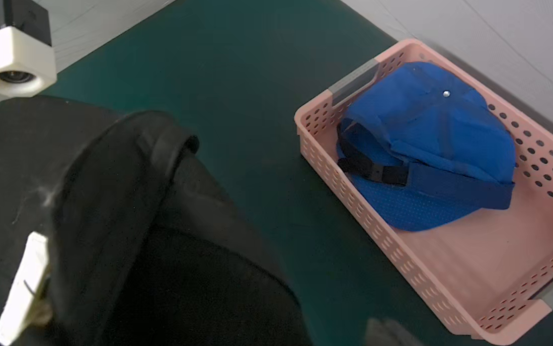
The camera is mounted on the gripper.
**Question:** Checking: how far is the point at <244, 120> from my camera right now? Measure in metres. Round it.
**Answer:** About 0.56 m.

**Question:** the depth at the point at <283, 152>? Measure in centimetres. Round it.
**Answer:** About 54 cm.

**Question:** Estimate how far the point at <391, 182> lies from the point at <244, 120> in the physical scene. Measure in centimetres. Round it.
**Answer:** About 23 cm.

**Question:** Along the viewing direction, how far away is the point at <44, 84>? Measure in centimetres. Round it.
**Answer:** About 14 cm.

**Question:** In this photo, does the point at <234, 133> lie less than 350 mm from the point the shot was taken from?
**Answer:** No.

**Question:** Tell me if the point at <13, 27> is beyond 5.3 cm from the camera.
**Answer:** Yes.

